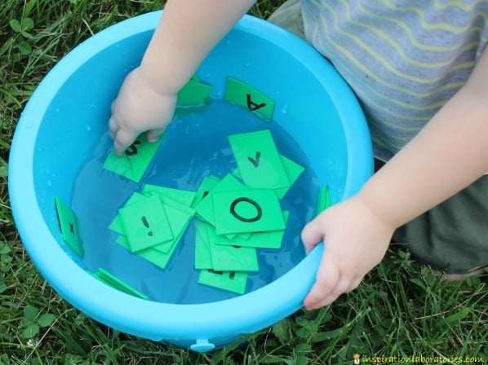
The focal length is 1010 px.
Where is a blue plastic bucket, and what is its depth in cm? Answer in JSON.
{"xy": [72, 141], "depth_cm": 91.4}
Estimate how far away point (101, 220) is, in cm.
95.2
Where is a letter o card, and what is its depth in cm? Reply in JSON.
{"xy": [247, 211], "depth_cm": 96.4}
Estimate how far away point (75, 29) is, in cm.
103.4
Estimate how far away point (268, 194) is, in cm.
97.2
